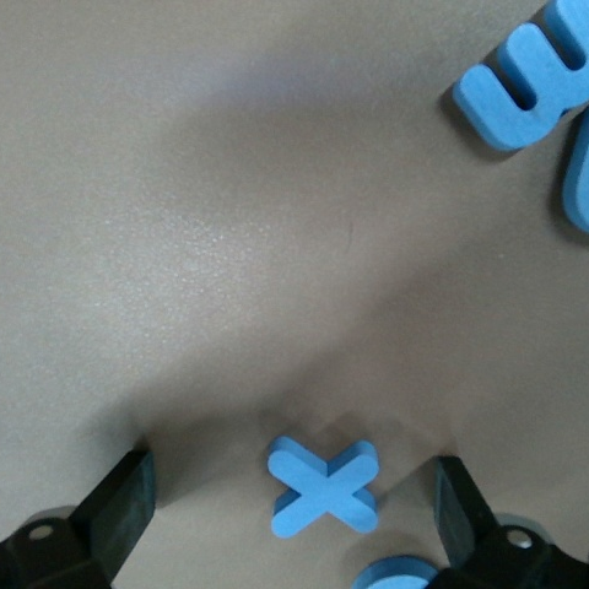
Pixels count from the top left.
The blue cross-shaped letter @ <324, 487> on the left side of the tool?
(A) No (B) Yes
A
